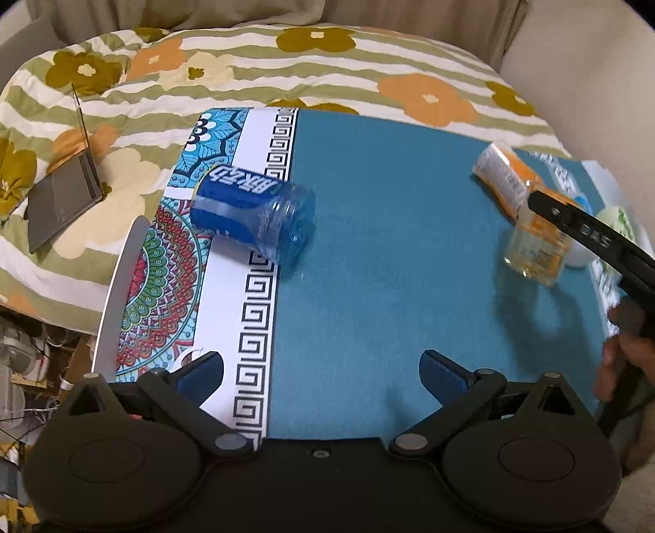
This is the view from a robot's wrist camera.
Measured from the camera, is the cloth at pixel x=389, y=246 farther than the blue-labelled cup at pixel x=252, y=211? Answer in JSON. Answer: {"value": true}
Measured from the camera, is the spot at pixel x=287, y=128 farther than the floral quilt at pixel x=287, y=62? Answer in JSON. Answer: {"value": false}
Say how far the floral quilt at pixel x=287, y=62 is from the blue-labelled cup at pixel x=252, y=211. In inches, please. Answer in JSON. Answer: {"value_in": 31.8}
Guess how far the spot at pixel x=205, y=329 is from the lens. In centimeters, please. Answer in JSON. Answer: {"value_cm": 23.0}
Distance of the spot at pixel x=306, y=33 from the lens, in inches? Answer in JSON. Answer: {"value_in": 31.2}
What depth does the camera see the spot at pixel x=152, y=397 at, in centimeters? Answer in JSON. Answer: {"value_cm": 7.5}
